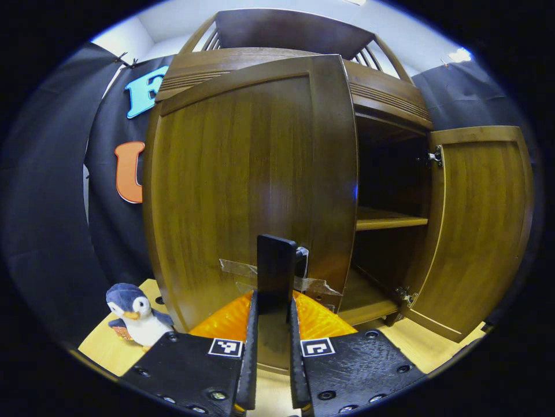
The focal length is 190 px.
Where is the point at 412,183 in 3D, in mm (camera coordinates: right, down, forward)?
(324, -68, 355)

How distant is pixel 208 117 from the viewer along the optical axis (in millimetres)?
171

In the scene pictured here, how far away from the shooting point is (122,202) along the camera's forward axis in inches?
22.85

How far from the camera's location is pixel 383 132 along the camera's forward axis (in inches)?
13.39

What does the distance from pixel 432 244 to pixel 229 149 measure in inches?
16.68

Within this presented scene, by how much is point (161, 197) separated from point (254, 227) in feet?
0.45

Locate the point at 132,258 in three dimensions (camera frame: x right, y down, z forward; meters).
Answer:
(-0.654, 0.253, 0.614)

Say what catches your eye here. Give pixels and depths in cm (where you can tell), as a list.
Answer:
- small stuffed penguin [136, 315]
- dark handle [276, 269]: 11.6 cm

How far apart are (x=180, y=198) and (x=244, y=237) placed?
96 millimetres

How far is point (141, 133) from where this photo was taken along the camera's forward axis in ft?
1.87

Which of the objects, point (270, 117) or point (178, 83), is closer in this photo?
point (270, 117)

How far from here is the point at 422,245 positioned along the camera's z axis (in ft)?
1.04

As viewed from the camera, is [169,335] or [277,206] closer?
[169,335]

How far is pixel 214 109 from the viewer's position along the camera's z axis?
6.57 inches

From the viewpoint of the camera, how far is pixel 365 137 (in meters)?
0.41

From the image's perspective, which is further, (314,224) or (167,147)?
(167,147)

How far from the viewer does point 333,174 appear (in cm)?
13.3

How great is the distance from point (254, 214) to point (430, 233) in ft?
1.24
